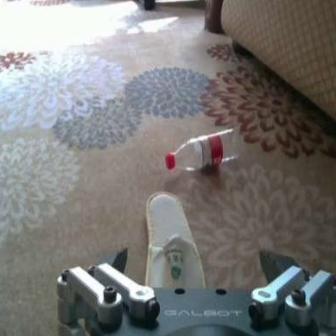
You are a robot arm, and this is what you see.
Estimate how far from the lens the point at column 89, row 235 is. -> Around 60.0 centimetres.
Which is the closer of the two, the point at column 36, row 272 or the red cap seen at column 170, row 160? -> The point at column 36, row 272.
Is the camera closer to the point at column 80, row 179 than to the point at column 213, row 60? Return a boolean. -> True
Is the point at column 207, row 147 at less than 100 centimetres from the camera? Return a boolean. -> True
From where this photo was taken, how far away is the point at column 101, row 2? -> Around 214.6 centimetres.
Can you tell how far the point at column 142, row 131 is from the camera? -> Around 87.9 centimetres.
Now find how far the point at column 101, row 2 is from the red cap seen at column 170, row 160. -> Around 178.8 centimetres.
